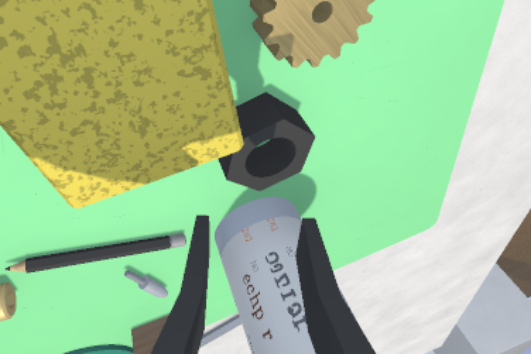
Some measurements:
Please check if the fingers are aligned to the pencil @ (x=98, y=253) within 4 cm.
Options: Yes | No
No
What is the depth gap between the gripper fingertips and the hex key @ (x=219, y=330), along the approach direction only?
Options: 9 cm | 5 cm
9 cm
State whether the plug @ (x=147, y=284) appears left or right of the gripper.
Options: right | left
left
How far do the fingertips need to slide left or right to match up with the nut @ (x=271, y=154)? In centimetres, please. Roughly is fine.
1 cm to the right.
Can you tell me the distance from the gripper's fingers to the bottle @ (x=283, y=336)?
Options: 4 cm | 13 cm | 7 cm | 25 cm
7 cm
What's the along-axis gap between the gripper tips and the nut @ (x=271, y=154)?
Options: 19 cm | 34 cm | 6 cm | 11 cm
6 cm
